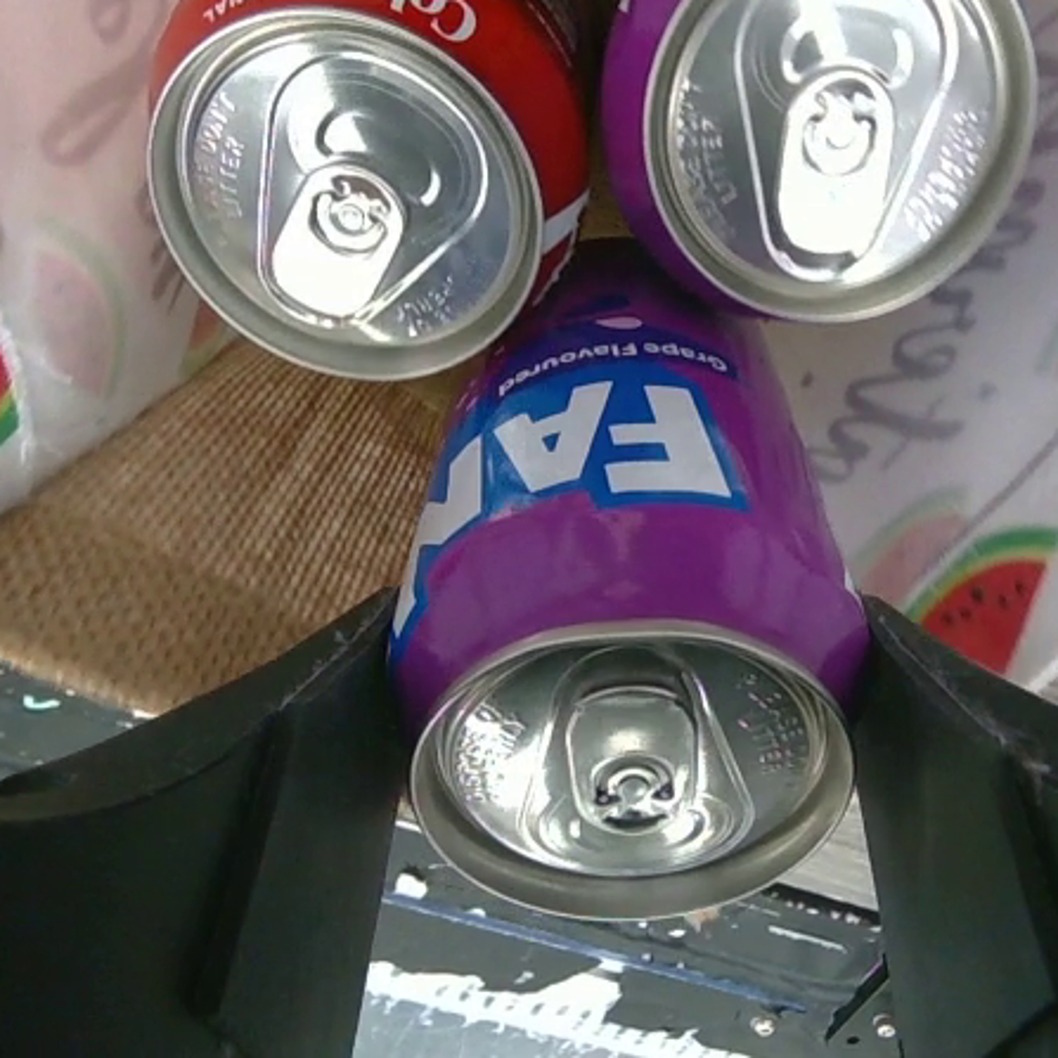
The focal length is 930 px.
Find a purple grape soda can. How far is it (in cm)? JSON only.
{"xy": [822, 81], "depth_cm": 12.2}
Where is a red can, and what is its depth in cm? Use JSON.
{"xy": [368, 124], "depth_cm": 12.1}
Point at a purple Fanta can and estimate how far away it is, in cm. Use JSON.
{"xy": [633, 621], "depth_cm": 9.9}
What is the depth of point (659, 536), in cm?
10.6
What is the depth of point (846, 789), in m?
0.12
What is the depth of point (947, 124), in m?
0.13
